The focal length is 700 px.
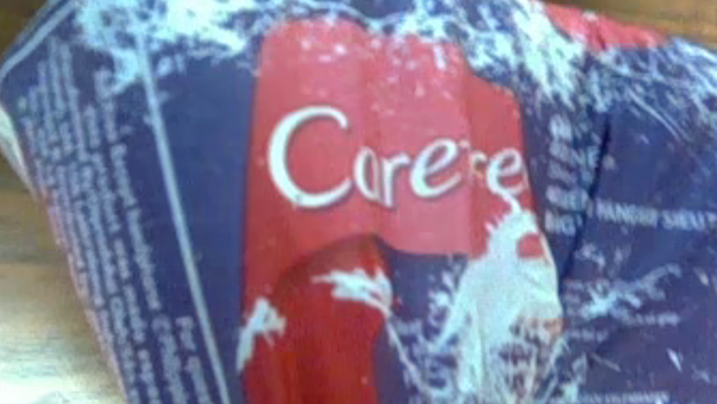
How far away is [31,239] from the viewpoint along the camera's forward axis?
0.443 ft

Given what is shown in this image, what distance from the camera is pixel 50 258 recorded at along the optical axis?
0.14m

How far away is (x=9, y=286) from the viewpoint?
0.13 m

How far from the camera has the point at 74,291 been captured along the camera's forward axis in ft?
0.46

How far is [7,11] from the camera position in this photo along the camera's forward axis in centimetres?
13.0

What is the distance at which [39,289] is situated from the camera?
0.448ft

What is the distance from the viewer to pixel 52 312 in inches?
5.44

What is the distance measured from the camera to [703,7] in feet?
0.74

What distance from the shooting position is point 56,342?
0.14 m
